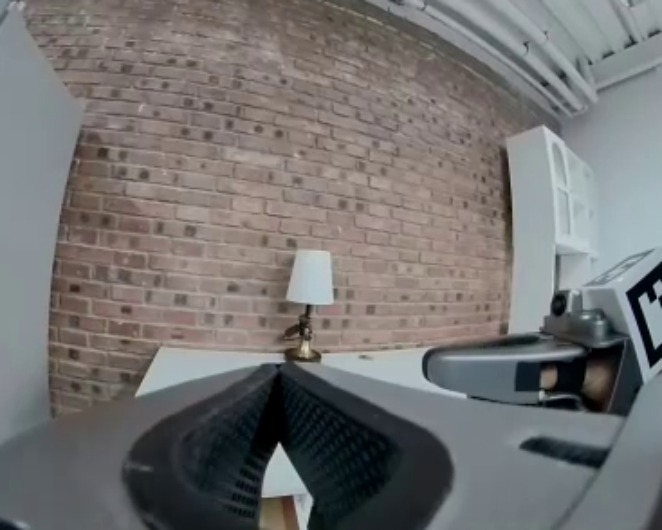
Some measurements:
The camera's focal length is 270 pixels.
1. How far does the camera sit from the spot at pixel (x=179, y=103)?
About 77.8 cm.
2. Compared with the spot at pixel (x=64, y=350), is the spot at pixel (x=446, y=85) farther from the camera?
Yep.
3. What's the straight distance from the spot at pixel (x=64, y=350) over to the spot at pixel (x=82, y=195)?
About 54.8 cm.
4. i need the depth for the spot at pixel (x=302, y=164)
About 100.0 cm.
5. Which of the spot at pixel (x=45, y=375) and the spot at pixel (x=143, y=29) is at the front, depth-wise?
The spot at pixel (x=45, y=375).
